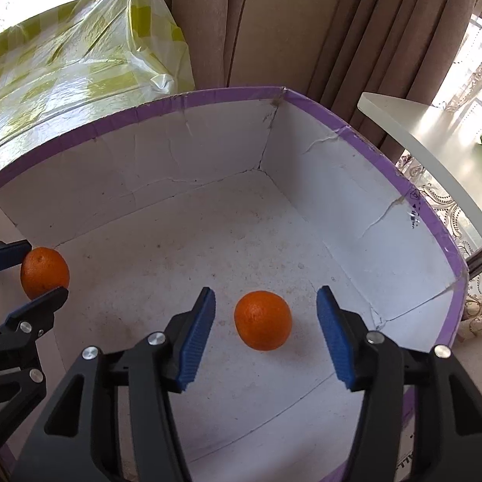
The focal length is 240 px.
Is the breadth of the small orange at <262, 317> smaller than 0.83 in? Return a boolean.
False
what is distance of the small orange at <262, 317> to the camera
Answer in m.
Around 0.160 m.
